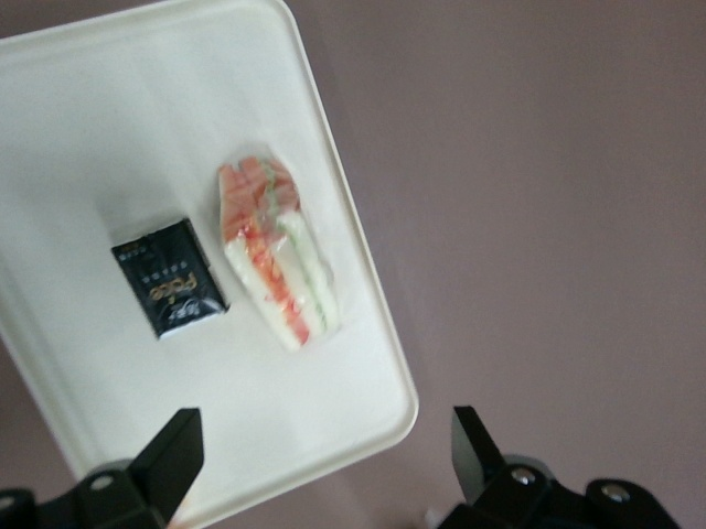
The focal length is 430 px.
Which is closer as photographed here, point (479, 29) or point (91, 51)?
point (91, 51)

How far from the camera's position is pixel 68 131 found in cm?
29.3

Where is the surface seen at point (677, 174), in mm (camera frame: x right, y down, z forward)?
(309, -88, 406)

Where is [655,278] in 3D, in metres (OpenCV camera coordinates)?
(0.297, 0.013, 0.419)

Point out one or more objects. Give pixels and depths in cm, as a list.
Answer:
- tray (376, 332): 36.3 cm

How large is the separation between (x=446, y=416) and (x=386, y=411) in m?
0.059

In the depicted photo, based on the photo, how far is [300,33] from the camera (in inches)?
12.48

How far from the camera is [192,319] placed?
11.88 inches

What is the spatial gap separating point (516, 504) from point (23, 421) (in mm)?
370

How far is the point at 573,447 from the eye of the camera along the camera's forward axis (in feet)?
1.406

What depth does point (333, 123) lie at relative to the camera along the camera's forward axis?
0.332m

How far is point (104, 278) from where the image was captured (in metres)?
0.311

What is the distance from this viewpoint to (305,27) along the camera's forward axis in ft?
1.039

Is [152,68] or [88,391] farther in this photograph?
[88,391]

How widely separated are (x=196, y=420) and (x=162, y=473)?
2.7 centimetres

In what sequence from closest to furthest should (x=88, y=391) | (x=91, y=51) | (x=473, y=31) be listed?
(x=91, y=51), (x=88, y=391), (x=473, y=31)

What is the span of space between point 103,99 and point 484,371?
37.9 centimetres

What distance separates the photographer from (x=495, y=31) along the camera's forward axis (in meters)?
0.348
